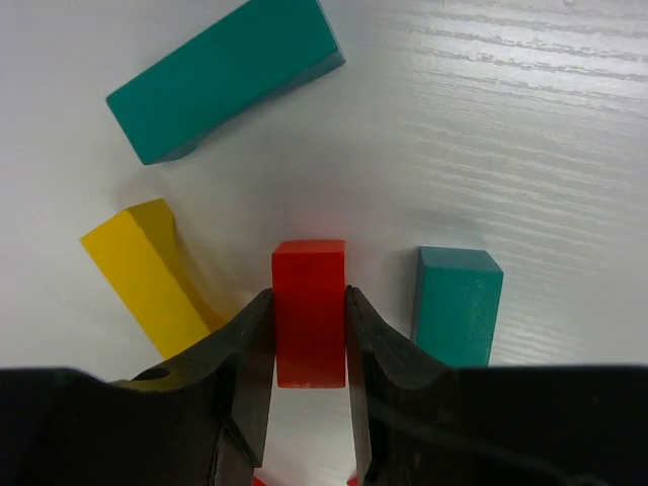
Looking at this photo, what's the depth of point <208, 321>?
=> about 15.2 centimetres
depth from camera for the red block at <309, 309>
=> about 13.9 centimetres
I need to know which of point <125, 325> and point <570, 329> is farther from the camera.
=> point <125, 325>
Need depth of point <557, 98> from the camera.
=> about 13.2 centimetres
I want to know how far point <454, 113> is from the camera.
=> about 13.8 centimetres
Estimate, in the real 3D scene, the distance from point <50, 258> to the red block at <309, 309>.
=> about 12.6 centimetres
